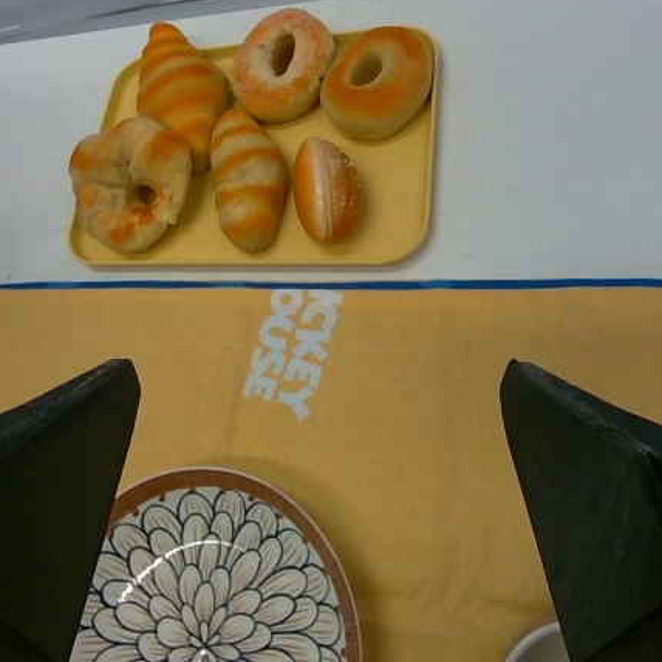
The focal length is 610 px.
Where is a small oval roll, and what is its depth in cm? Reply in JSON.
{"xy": [325, 184], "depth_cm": 42.5}
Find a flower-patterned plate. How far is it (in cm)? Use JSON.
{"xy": [229, 480], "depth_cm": 37.9}
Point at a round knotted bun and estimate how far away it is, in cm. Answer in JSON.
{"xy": [129, 183], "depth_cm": 49.3}
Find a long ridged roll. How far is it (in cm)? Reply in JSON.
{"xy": [248, 175], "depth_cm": 46.5}
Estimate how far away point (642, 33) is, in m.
0.461
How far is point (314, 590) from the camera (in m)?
0.354
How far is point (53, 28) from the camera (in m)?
0.677
